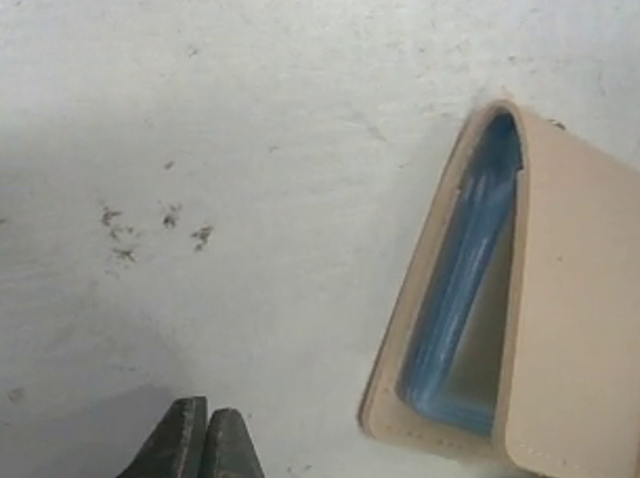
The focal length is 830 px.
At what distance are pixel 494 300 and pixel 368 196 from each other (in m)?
0.037

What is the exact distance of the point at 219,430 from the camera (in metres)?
0.123

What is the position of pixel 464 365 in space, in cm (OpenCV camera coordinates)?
(3.2, 2.8, 18.5)

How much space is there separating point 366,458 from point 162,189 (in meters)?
0.078

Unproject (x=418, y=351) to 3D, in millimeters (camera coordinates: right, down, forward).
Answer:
(21, 25, 183)

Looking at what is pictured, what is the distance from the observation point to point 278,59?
165 mm

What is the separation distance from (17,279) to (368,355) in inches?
3.09

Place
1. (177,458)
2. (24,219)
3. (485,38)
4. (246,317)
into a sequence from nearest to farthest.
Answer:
(177,458) → (24,219) → (246,317) → (485,38)

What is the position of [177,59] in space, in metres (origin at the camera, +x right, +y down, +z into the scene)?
(-0.026, -0.033, 0.154)

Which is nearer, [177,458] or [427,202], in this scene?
[177,458]

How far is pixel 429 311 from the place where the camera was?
0.607 feet

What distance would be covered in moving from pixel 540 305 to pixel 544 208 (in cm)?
2.0

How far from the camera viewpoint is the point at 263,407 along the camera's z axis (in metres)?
0.171

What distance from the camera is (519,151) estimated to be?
0.182 meters

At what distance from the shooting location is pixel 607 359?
16.9 centimetres

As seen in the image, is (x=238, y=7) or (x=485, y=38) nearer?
(x=238, y=7)

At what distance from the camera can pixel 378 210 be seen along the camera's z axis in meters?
0.181

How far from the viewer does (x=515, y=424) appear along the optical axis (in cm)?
15.3

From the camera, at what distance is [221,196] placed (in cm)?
16.2

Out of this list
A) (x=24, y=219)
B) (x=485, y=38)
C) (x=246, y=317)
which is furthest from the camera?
(x=485, y=38)

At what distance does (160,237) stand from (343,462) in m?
0.068

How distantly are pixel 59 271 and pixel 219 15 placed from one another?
2.21 inches

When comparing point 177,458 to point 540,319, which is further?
point 540,319
